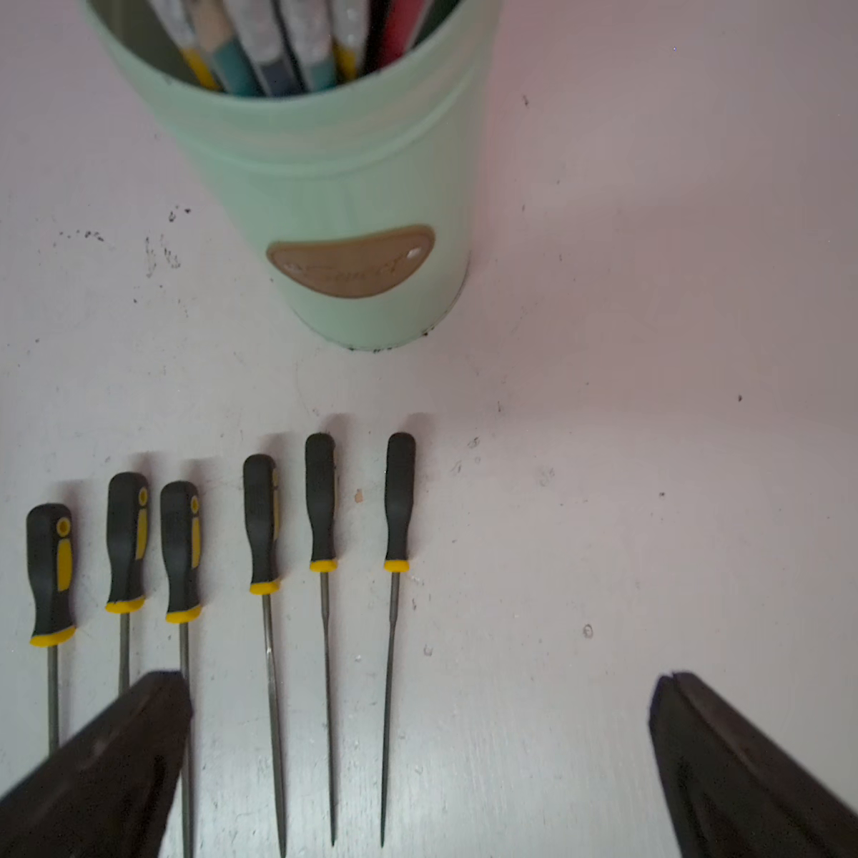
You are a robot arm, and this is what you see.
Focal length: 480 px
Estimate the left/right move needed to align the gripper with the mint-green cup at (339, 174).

left 1.0 inches

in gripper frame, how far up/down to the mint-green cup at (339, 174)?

up 3.4 inches

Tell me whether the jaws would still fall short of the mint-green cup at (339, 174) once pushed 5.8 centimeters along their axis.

yep

